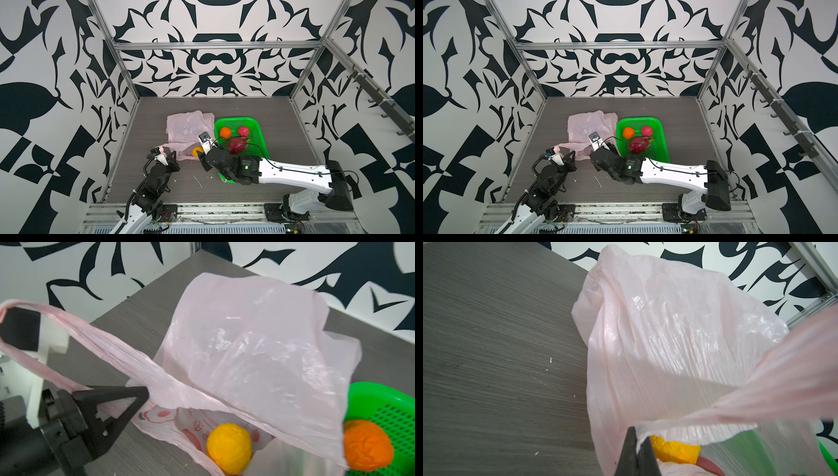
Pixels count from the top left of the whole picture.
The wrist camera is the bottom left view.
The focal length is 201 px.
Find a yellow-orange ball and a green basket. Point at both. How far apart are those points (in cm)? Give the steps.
Yellow-orange ball: pixel (229, 448), depth ≈ 27.3 cm
Green basket: pixel (383, 396), depth ≈ 29.6 cm
Gap in the image plane ≈ 23.8 cm
Depth gap = 29.6 − 27.3 = 2.3 cm
Total distance = √(gap in the image plane² + depth gap²) = √(23.8² + 2.3²) = 23.9 cm
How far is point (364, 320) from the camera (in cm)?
54.8
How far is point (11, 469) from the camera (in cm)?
16.6
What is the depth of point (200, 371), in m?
0.235
